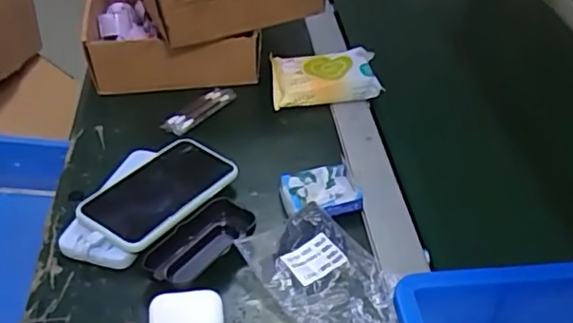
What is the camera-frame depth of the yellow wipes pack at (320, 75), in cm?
74.2
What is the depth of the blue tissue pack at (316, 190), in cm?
59.3
